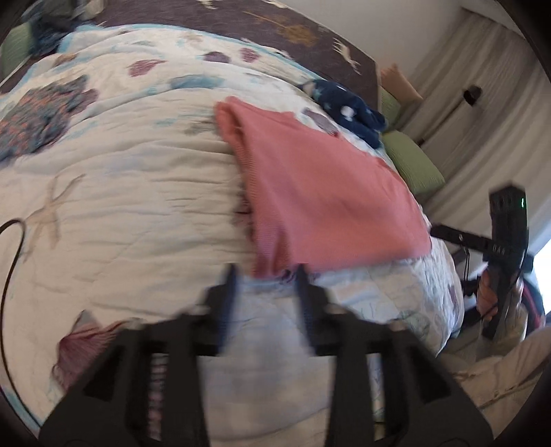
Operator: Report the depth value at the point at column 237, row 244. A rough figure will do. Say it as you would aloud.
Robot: fifteen centimetres
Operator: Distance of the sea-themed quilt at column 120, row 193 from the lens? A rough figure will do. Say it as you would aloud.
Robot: fifteen centimetres
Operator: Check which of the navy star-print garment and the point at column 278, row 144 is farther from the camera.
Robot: the navy star-print garment
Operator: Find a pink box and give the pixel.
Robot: can't see any pink box
